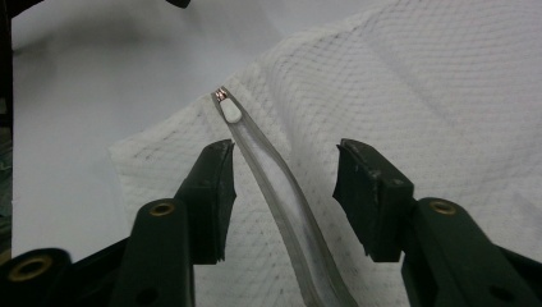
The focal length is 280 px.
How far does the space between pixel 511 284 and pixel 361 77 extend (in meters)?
0.152

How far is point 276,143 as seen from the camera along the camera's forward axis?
16.7 centimetres

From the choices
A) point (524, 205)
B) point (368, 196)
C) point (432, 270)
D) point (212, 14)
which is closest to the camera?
point (432, 270)

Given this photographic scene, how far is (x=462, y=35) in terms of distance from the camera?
182 mm

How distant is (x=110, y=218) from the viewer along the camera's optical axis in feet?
0.554

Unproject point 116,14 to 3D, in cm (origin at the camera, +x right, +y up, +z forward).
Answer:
(-14.9, 13.4, 26.7)

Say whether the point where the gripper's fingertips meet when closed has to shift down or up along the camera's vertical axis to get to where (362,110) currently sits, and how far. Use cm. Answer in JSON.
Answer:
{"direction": "up", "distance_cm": 3.2}

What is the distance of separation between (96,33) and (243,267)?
0.257 metres

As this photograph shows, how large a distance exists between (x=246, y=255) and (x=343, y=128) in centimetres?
8.7

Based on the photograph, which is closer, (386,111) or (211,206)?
(211,206)

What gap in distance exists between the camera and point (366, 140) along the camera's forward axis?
157mm

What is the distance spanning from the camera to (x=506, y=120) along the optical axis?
5.93 inches

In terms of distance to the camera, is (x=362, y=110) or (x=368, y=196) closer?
(x=368, y=196)

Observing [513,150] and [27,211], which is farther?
[27,211]

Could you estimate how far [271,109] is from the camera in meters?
0.177

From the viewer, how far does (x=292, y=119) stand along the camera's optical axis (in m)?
0.167

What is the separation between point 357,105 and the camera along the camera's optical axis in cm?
16.9

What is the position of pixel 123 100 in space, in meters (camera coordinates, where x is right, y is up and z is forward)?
(-0.113, 0.040, 0.212)

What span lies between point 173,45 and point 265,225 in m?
0.172

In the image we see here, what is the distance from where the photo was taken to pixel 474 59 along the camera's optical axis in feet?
0.565

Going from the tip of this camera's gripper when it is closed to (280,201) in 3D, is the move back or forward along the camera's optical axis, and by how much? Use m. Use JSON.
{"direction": "forward", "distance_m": 0.040}

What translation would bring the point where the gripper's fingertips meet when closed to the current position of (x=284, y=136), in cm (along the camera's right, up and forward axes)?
(0.0, 1.7, 5.5)

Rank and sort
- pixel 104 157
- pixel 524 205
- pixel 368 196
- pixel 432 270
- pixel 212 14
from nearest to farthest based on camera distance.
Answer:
pixel 432 270 < pixel 368 196 < pixel 524 205 < pixel 104 157 < pixel 212 14

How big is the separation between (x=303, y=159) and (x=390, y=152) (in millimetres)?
48

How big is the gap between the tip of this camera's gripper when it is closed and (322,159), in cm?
4.1

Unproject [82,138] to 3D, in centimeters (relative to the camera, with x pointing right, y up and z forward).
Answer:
(-13.8, 1.1, 20.2)
